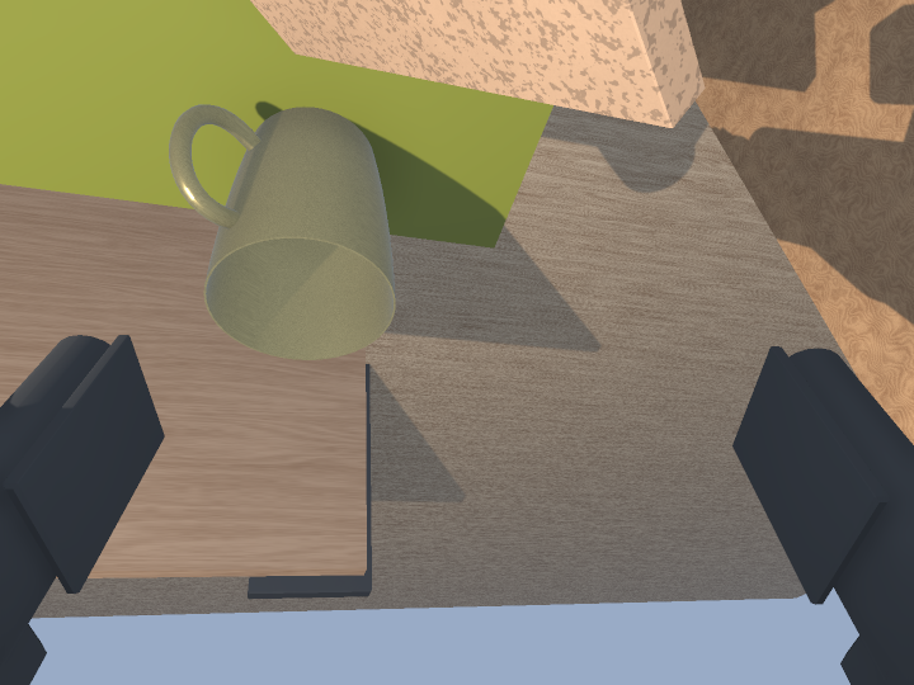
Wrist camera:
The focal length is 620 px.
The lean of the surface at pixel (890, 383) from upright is 0 degrees.
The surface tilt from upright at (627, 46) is 37 degrees.
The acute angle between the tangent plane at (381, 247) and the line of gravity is 2 degrees.
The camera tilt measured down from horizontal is 37 degrees.
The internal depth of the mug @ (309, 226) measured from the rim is 11.4 cm.
